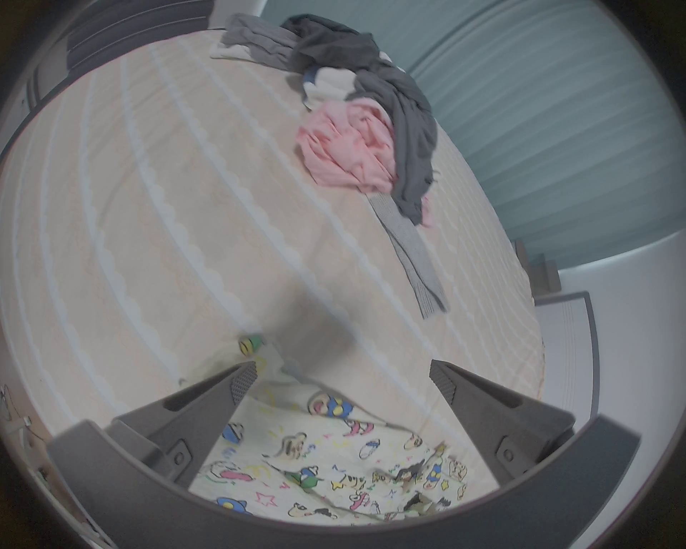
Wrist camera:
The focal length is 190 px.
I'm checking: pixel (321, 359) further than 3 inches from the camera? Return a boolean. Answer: True
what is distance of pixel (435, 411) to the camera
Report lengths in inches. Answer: 10.2 inches.
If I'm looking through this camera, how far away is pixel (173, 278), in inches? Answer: 5.2 inches.
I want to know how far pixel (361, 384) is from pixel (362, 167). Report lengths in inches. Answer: 11.1 inches.
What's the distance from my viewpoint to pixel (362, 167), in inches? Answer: 9.1 inches.
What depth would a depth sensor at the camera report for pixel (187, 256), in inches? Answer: 5.6 inches.
